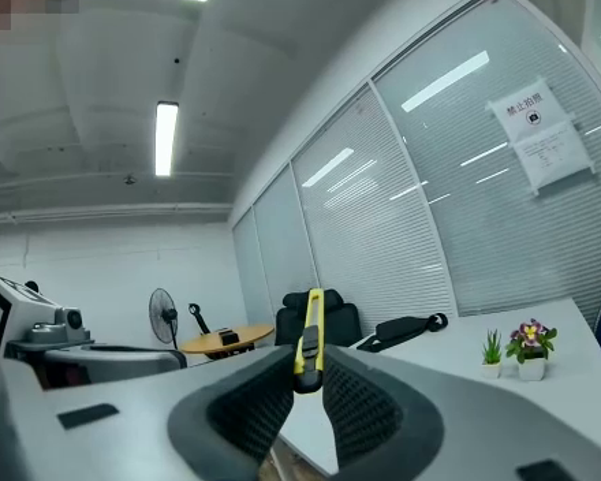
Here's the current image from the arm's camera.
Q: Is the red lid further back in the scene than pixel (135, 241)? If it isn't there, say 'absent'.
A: absent
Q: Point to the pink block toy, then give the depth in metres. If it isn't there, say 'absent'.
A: absent
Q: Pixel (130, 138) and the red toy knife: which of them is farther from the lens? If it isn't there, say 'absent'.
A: absent
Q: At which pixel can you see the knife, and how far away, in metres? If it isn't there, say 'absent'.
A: (309, 335), 0.12 m
